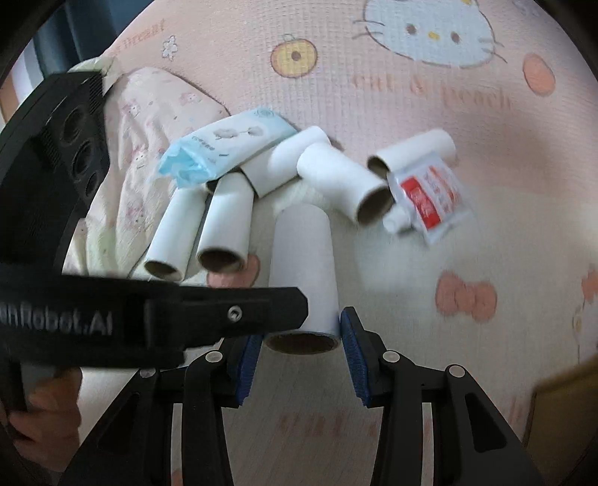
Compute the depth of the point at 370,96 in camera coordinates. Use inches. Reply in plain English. The camera's distance to the point at 370,96 comes out to 9.0 inches.
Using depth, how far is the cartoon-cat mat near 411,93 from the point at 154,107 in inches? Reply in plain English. The distance separating the cartoon-cat mat near 411,93 and the point at 154,107 is roughly 15.0 inches.
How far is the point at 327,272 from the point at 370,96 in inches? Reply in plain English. The distance separating the point at 327,272 and the point at 370,96 is roughly 9.4 inches.
